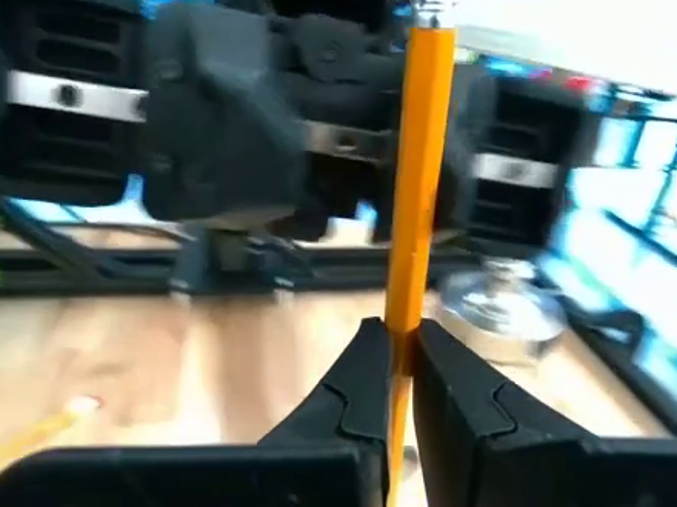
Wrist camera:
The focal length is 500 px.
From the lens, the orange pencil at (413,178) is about 9.4 cm away.
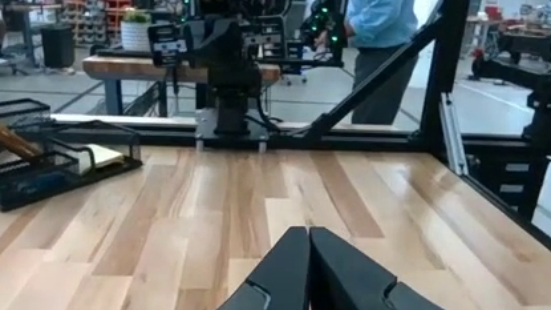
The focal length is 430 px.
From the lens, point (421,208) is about 56.9 cm away.
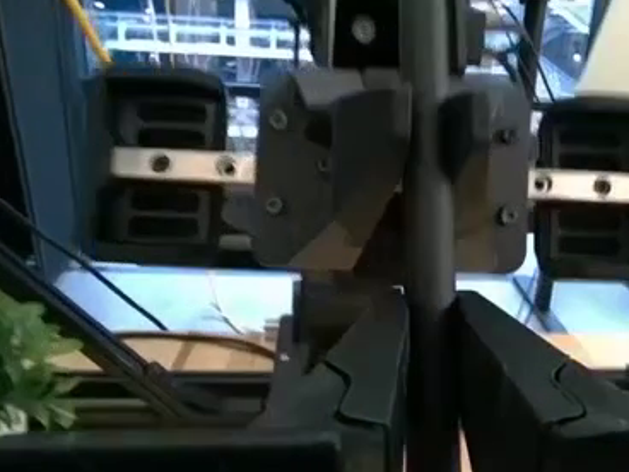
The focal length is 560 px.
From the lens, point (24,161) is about 257.7 cm away.
